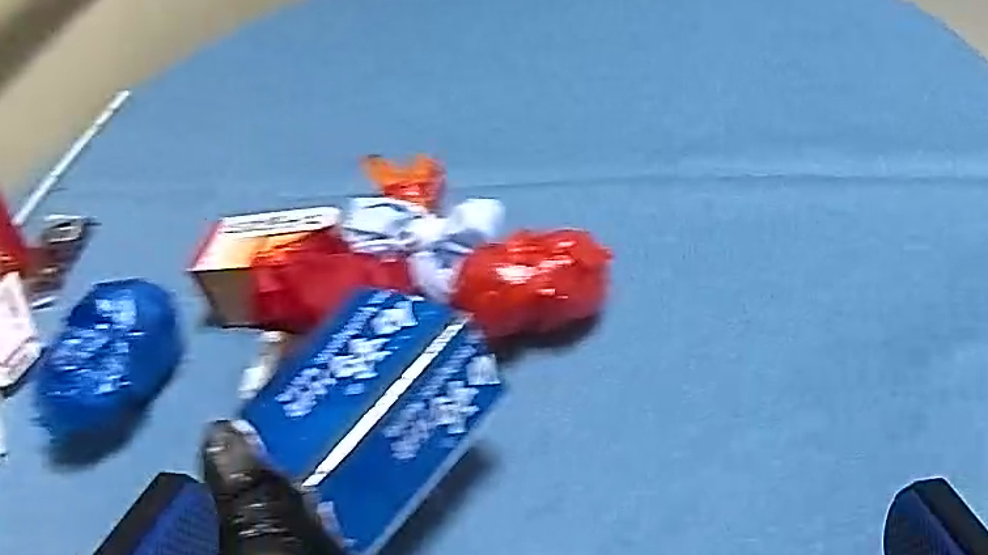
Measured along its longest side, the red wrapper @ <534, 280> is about seven centimetres.
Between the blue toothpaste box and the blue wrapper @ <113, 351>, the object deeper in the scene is the blue wrapper.
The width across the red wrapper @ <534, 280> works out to five centimetres.
